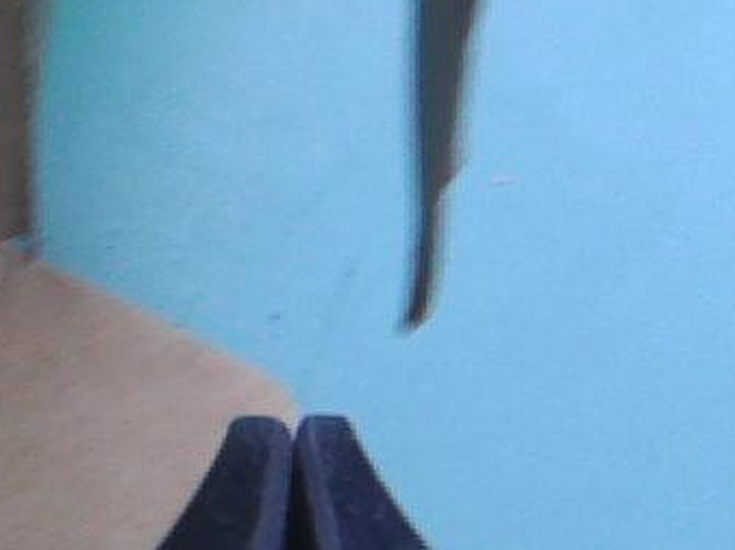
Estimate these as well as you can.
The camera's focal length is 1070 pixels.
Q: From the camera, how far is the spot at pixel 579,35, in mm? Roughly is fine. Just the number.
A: 524
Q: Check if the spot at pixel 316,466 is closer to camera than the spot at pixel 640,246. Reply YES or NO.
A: YES.
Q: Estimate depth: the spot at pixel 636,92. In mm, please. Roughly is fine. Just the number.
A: 518
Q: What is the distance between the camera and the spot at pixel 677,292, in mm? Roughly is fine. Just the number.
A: 476
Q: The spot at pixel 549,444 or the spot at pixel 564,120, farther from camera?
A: spot at pixel 564,120
